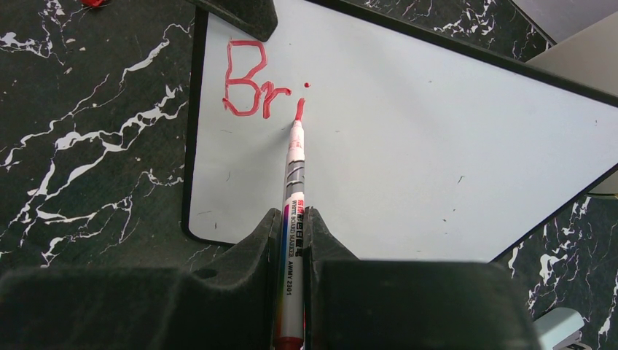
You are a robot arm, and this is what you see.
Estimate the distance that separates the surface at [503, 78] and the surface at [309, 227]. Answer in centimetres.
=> approximately 14.7 cm
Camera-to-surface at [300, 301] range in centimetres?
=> approximately 11.0 cm
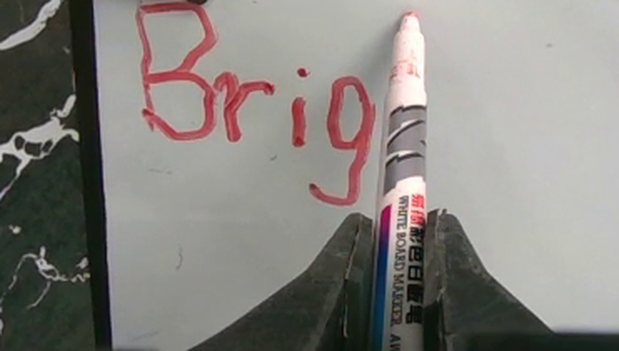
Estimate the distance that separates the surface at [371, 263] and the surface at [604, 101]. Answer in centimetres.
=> approximately 11.4 cm
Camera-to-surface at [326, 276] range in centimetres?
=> approximately 10.8 cm
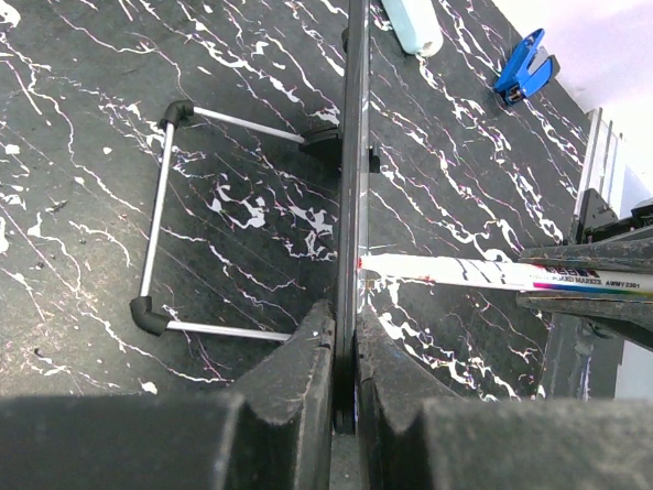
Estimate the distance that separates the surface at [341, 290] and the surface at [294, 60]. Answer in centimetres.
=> approximately 33.2 cm
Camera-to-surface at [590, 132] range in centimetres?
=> approximately 70.6 cm
